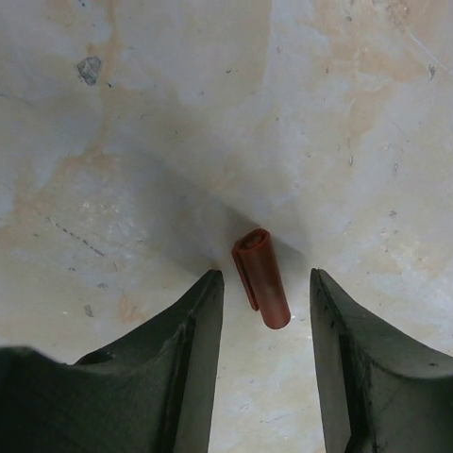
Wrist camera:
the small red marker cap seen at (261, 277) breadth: 1.4cm
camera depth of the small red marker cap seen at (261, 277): 14.3cm
